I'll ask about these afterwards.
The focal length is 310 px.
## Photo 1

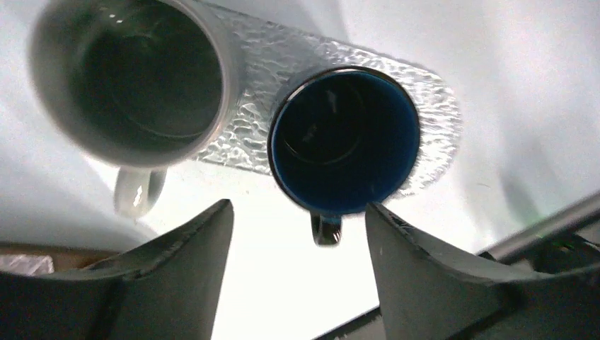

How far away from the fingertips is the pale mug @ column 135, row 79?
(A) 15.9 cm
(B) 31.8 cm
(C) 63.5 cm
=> A
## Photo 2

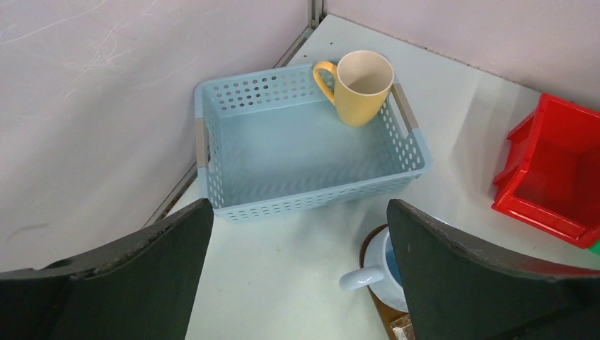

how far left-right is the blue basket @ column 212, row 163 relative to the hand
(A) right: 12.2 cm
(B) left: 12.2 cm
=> B
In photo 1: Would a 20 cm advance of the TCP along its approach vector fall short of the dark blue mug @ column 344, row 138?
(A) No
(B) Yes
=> A
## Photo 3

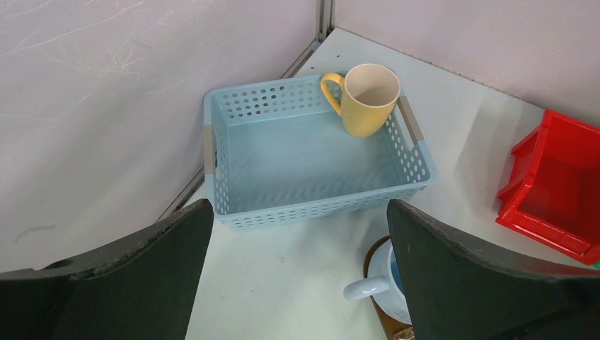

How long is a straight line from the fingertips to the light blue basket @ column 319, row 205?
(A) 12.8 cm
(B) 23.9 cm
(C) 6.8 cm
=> B
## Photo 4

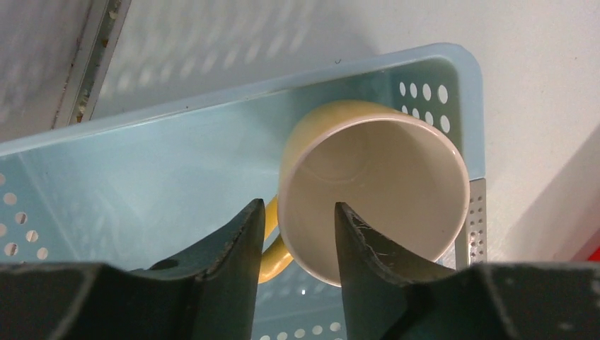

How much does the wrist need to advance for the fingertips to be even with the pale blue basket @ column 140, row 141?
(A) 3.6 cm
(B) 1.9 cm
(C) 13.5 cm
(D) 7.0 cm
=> D
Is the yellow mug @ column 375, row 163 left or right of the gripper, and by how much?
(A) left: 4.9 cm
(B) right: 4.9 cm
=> B
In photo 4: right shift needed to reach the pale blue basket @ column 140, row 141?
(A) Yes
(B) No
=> B
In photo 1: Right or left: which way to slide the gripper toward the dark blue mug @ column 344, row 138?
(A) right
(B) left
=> A
